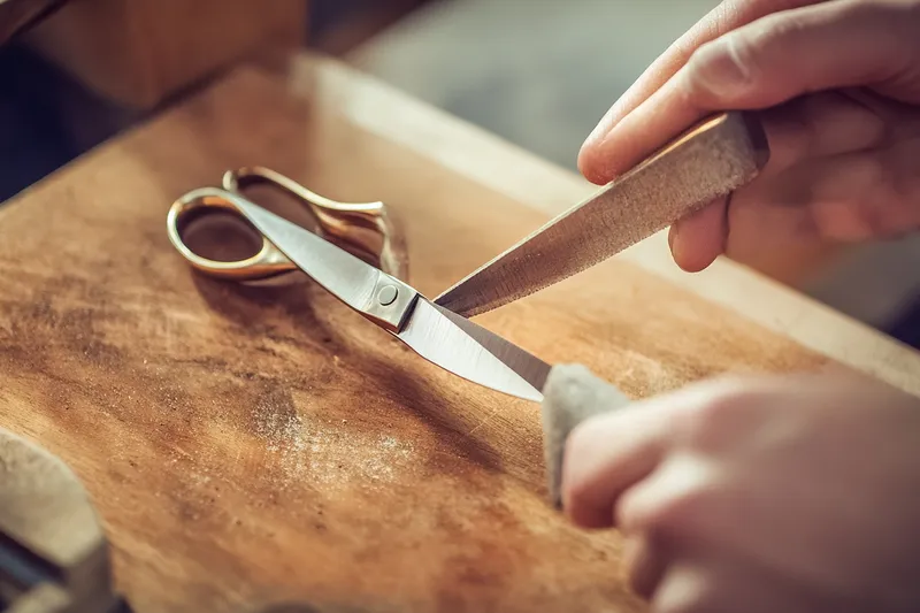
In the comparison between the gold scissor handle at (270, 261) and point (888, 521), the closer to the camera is point (888, 521).
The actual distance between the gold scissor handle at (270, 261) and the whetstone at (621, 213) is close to 124 mm.
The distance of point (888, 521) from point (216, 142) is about 308 mm.
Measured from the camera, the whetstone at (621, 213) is 425 mm away.
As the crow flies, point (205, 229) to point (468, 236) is 96 mm.
